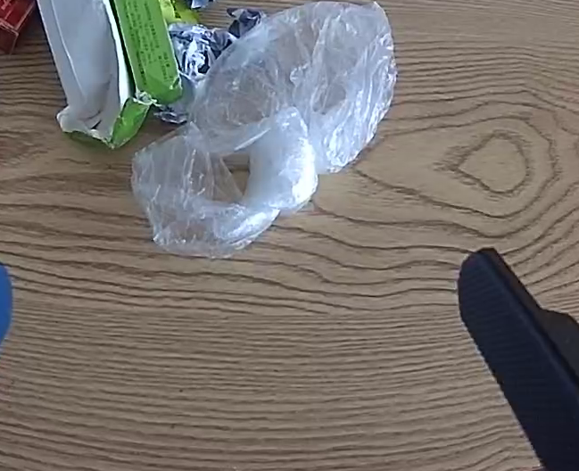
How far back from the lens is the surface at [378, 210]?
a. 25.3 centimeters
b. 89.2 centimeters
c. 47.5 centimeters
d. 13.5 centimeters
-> a
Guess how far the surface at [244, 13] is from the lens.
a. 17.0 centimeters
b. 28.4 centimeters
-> b
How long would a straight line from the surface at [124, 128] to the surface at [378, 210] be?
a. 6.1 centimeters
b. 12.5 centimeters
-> b
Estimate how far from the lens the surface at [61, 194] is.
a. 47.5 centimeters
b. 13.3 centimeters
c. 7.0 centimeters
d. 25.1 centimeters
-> d
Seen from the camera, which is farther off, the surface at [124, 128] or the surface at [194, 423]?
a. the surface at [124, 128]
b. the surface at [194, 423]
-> a
